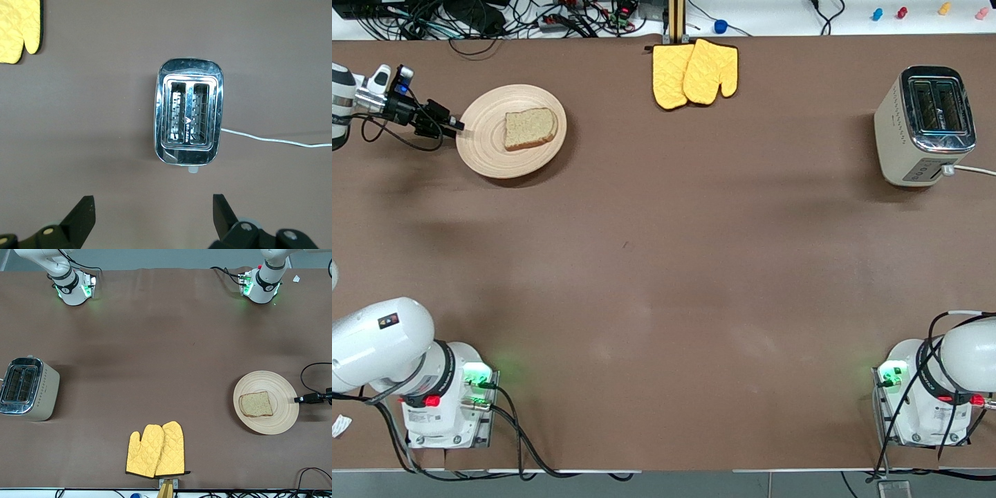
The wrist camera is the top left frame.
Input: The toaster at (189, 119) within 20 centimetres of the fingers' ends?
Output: no
